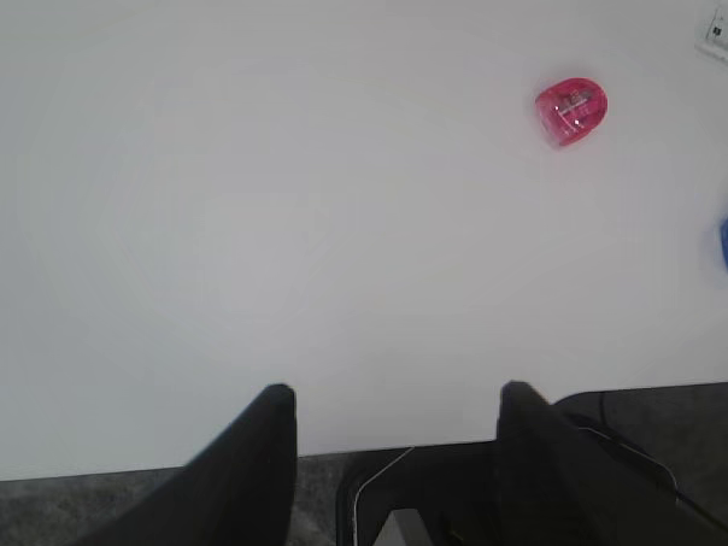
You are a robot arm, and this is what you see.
> From where this photo was taken, how far away is the pink pencil sharpener?
A) 129.4 centimetres
B) 37.0 centimetres
C) 56.2 centimetres
D) 85.2 centimetres
B
> Quick one: lateral offset from the jaws to the pink pencil sharpener?
A) left: 11.1 centimetres
B) right: 11.1 centimetres
B
> how much up/down does the arm need to go, in the gripper's frame, to face the pink pencil sharpener straight on
A) down: 3.4 centimetres
B) up: 3.4 centimetres
B
